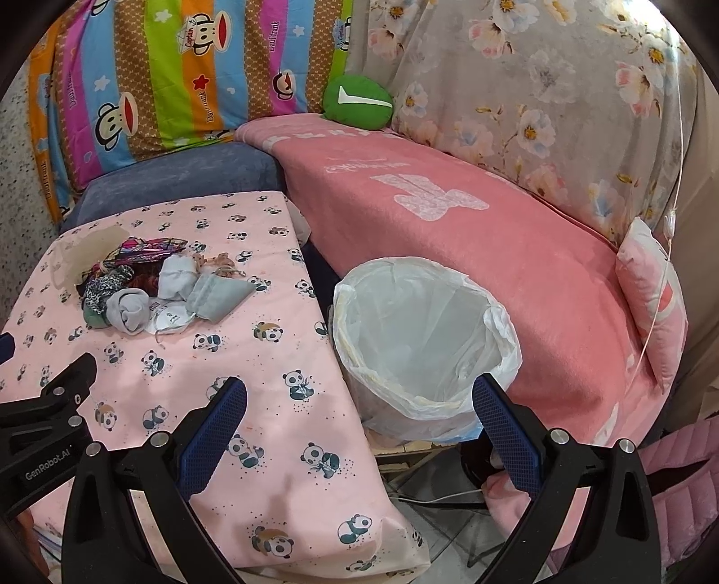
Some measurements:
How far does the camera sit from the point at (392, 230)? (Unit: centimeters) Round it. 52 cm.
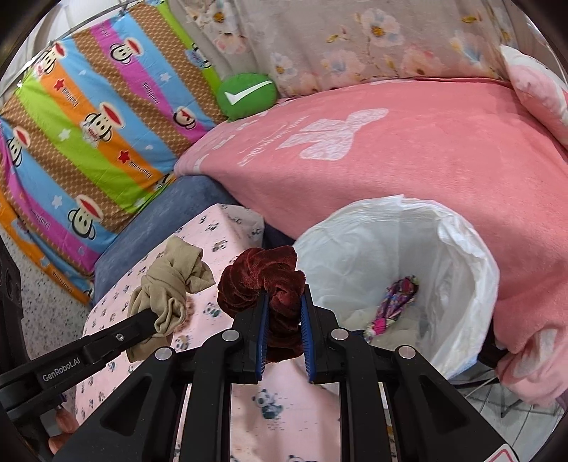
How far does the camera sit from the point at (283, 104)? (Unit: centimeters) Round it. 101 cm.
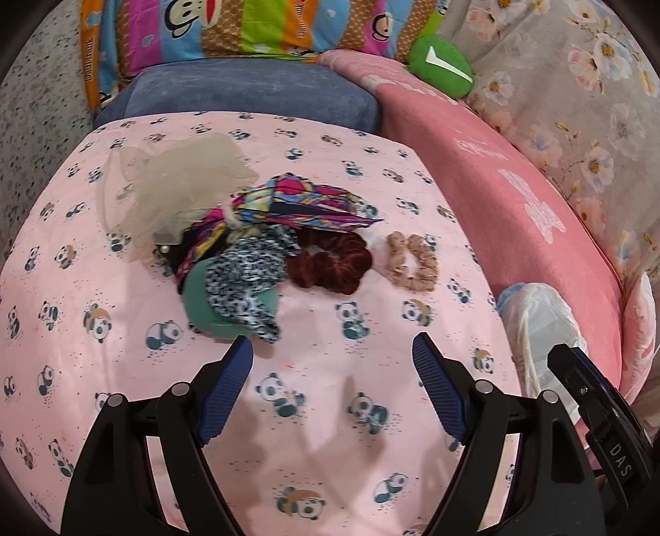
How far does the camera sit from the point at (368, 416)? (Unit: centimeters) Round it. 18 cm.
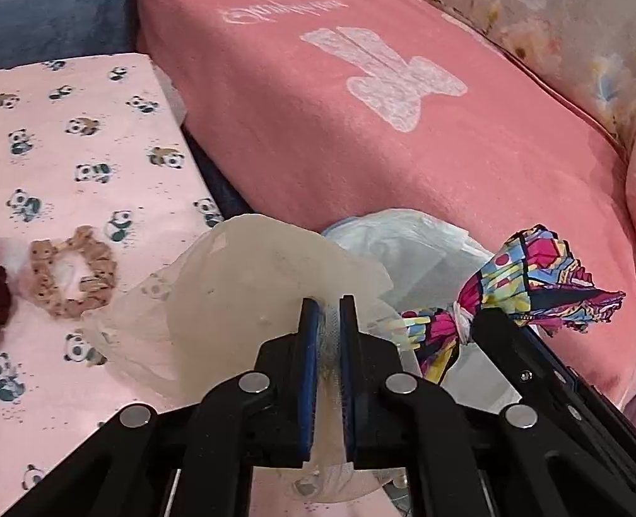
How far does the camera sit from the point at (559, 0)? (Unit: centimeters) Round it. 63 cm.
